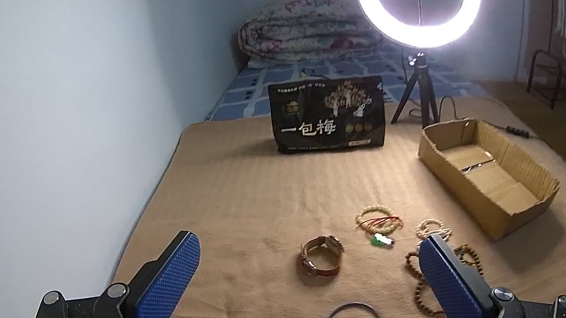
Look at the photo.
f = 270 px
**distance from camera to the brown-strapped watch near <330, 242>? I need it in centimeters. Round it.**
36 cm

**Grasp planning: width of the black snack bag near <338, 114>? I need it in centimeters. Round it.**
15 cm

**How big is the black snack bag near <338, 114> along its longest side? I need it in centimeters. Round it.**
24 cm

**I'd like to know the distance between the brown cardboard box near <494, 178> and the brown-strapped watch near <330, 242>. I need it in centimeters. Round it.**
35 cm

